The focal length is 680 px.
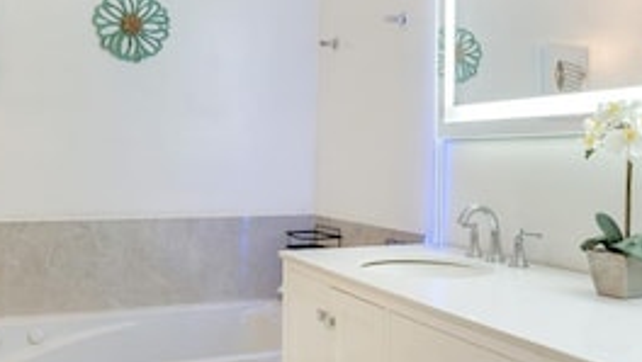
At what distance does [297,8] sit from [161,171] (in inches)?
40.3

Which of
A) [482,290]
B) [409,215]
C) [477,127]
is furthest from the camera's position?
[409,215]

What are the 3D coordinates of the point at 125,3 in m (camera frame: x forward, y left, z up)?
(3.01, 0.85, 0.78)

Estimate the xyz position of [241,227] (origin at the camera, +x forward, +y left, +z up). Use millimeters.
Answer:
(3247, 368, -216)

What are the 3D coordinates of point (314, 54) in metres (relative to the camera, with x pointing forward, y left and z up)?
(3.34, 0.02, 0.63)

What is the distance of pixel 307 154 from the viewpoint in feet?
11.0

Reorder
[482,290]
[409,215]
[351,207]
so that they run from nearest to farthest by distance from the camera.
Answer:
[482,290], [409,215], [351,207]

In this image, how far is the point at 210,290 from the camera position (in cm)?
318

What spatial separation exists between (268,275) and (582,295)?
6.61 feet

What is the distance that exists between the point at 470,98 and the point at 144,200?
5.24 ft

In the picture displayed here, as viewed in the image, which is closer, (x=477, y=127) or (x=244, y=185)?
(x=477, y=127)

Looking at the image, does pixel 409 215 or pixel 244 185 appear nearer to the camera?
pixel 409 215

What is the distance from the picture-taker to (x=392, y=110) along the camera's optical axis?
8.66 ft

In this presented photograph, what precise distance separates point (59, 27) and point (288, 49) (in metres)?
1.02

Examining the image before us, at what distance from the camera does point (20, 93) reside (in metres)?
2.88

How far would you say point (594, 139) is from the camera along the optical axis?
1.49m

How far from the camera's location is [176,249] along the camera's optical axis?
10.2 ft

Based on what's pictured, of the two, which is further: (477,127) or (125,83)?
(125,83)

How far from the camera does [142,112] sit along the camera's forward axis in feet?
10.1

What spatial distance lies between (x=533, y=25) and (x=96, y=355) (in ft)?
7.19

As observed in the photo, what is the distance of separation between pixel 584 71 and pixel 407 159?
0.88m

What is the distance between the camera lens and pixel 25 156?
2894mm

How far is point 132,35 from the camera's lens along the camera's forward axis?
119 inches
